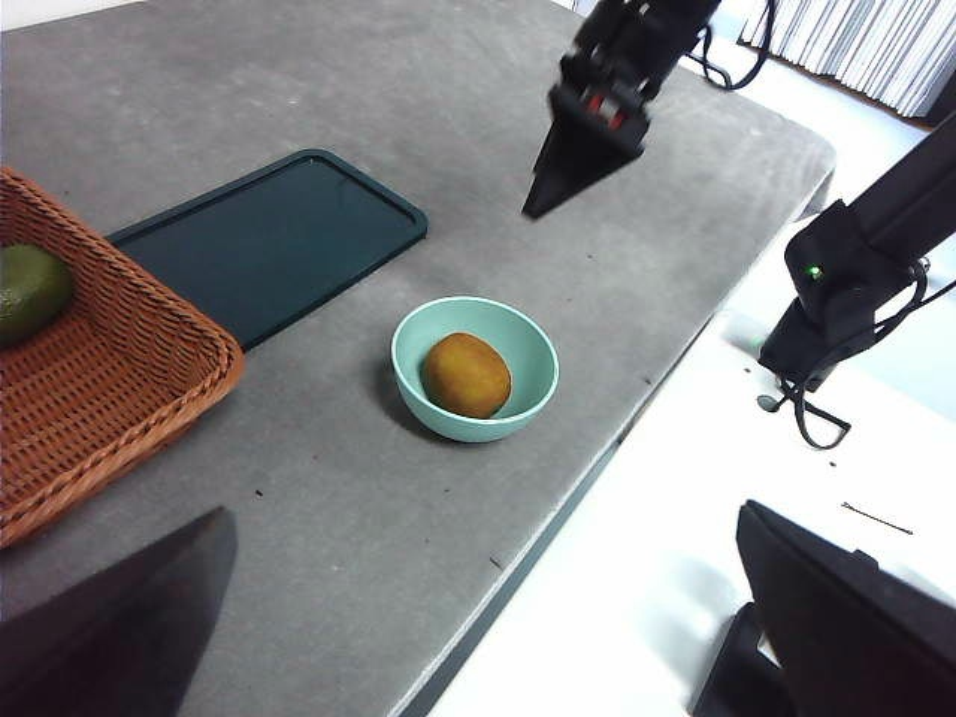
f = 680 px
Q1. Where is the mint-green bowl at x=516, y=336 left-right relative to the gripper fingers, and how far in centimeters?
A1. right by 2.0 cm

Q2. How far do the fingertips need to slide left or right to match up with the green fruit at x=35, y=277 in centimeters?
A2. left by 29.8 cm

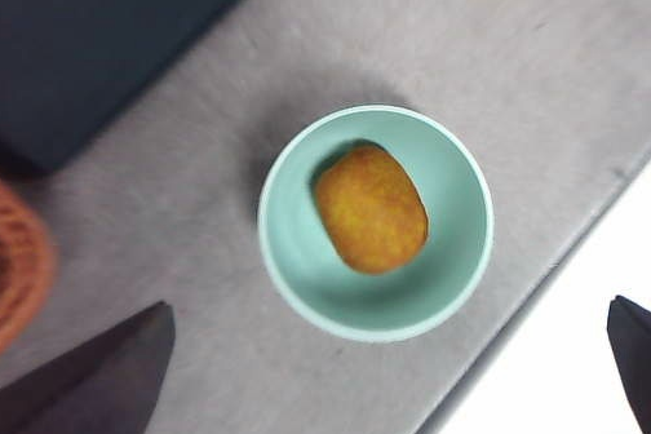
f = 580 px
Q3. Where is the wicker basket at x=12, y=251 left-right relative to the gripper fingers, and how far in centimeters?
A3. left by 17.3 cm

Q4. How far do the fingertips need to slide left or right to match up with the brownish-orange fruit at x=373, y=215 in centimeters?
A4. left by 1.1 cm

